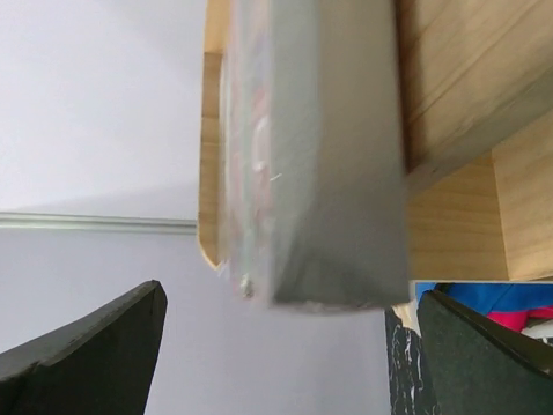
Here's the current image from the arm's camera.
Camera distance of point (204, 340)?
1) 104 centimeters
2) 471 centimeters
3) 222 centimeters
1
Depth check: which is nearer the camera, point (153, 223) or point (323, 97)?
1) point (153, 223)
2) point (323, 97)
2
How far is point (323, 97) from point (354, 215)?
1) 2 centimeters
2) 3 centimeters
2
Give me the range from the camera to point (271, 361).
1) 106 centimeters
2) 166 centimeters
1
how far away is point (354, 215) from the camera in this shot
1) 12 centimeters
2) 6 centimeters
1
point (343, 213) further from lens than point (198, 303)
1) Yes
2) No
2
